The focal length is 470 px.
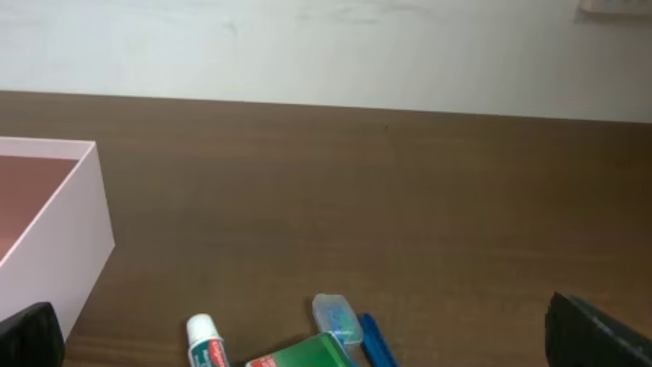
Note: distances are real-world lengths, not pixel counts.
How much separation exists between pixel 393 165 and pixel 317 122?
0.420ft

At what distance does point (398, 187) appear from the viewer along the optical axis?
47.5cm

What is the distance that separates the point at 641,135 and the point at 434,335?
48.5 centimetres

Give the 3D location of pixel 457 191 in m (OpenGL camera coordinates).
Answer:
(0.129, -0.007, -0.477)

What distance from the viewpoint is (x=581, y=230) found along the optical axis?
1.444ft

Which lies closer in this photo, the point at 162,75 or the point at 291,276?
the point at 291,276

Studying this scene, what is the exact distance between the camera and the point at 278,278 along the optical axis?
0.35 meters

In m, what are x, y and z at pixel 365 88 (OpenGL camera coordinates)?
(0.050, 0.126, -0.622)

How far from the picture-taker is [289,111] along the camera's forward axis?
609 mm

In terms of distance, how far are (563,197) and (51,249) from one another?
1.490ft

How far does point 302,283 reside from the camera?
1.142ft

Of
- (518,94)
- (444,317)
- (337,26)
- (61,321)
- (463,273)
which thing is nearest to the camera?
(61,321)

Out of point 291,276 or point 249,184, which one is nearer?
point 291,276

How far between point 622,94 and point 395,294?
1.616 feet

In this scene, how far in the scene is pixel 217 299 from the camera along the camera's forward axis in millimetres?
327

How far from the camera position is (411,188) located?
1.557 feet

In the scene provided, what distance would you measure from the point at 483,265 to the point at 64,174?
33.0cm

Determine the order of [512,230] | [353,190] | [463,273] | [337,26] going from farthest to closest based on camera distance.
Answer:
1. [337,26]
2. [353,190]
3. [512,230]
4. [463,273]

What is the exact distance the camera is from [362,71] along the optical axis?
607 millimetres

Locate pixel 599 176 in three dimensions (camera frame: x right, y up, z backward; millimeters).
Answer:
(292, 8, -528)

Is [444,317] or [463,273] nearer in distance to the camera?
[444,317]

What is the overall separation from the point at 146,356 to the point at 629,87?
0.66m

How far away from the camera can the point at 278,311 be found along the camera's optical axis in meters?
0.32
